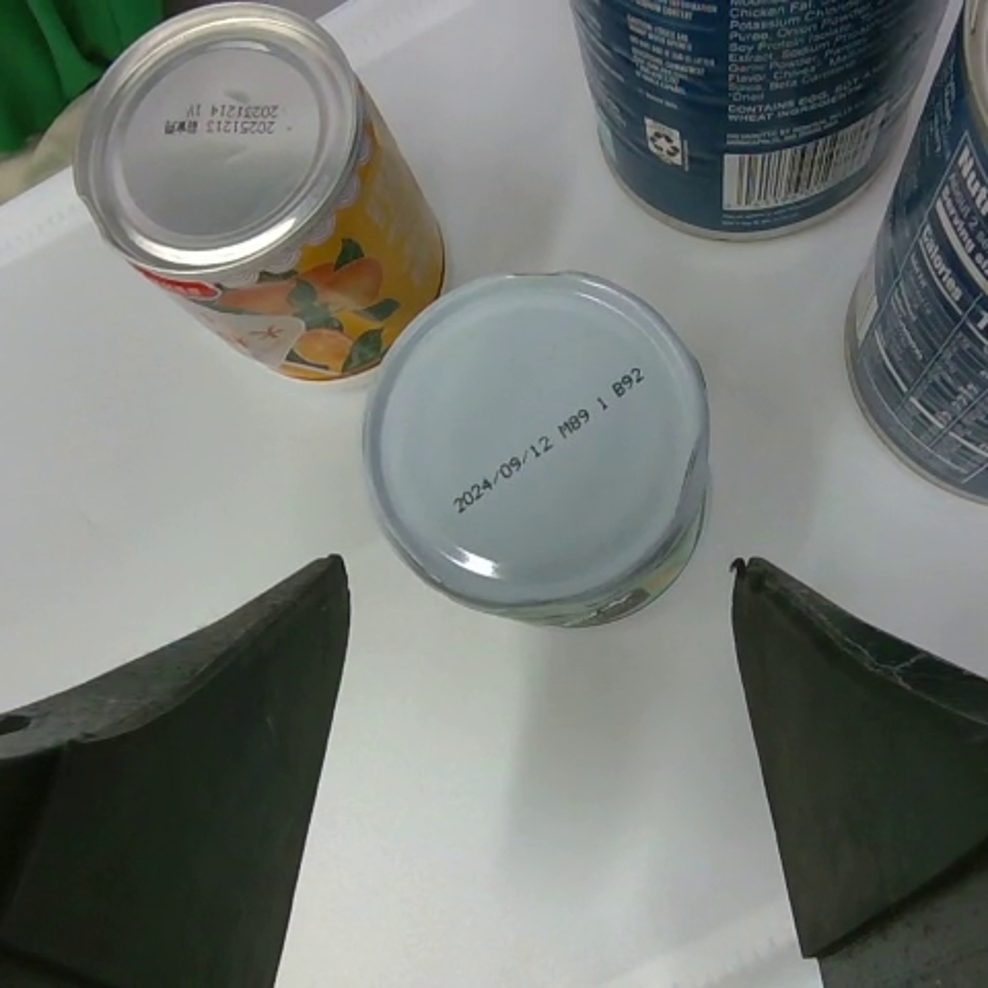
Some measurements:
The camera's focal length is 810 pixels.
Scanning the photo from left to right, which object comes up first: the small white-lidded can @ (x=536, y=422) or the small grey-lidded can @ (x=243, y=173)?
The small grey-lidded can
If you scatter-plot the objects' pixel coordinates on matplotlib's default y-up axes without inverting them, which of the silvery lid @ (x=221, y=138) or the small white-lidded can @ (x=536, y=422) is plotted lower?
The silvery lid
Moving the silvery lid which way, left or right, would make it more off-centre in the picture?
Left
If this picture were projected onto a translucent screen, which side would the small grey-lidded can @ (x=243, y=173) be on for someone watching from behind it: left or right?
Right
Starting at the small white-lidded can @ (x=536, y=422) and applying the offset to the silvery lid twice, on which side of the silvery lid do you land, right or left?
Left
